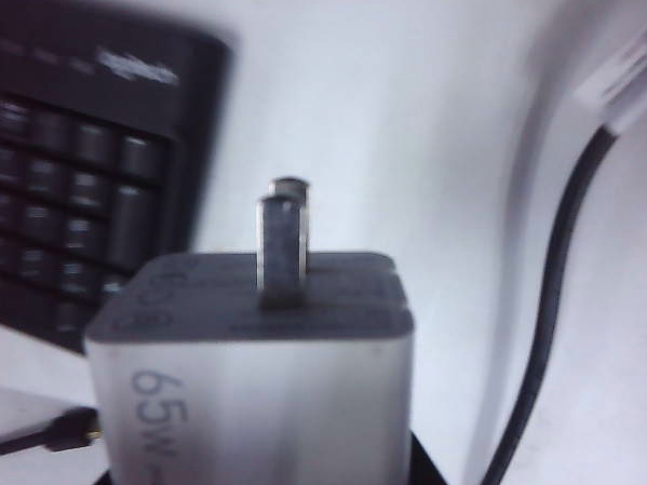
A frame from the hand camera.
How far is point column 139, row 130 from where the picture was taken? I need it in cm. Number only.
18.9

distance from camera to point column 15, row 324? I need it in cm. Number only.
22.2

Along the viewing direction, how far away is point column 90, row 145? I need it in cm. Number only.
19.3

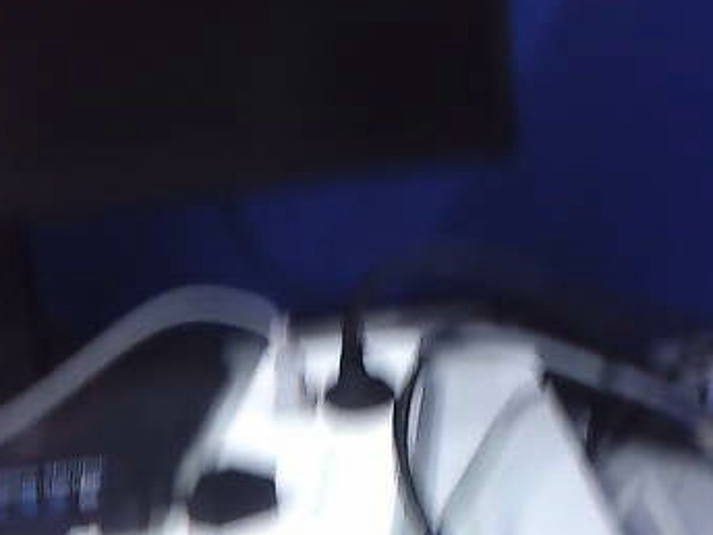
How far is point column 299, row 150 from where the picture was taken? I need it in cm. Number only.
46.0

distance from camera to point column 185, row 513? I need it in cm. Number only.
40.1

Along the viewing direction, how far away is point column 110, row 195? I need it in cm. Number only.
46.2

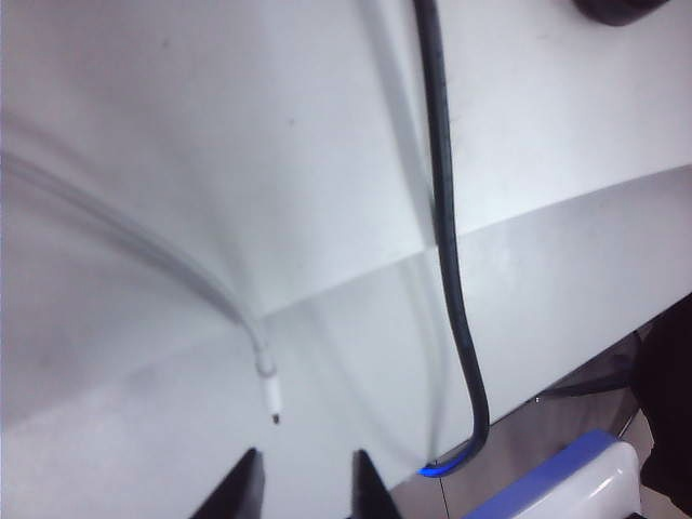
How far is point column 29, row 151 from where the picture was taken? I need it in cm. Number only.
11.1

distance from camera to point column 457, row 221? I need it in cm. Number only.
17.6

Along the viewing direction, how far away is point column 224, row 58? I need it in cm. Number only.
12.7

